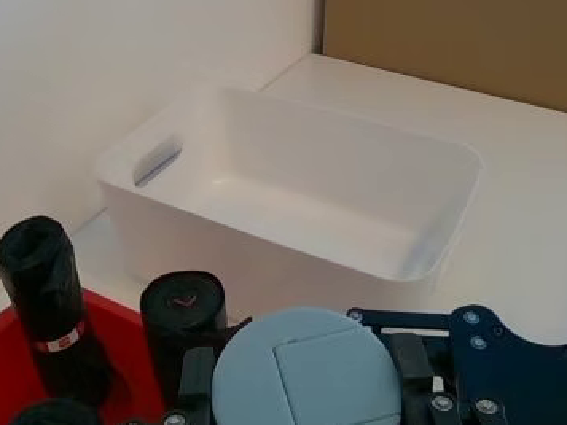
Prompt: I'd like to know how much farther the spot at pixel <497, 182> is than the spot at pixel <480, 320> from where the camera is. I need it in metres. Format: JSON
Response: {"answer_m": 0.495}

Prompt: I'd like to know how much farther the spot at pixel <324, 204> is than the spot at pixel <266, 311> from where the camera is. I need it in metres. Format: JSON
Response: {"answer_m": 0.148}

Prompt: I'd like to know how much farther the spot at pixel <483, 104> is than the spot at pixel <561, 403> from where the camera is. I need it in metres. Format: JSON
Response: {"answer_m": 0.667}

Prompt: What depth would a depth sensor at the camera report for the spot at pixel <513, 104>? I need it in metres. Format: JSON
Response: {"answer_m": 0.873}

